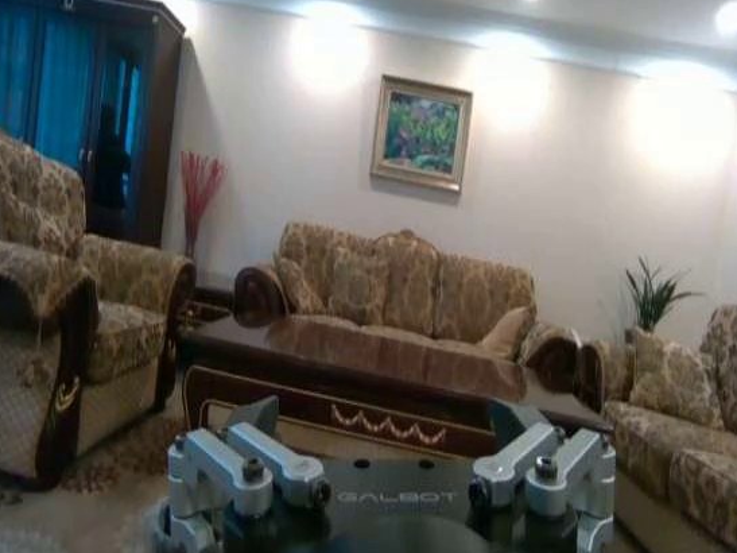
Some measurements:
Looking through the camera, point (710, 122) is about 3.50 metres away.
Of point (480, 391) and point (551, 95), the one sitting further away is point (551, 95).
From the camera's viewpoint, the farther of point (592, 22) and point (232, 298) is point (592, 22).
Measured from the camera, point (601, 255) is 3.60 metres away.
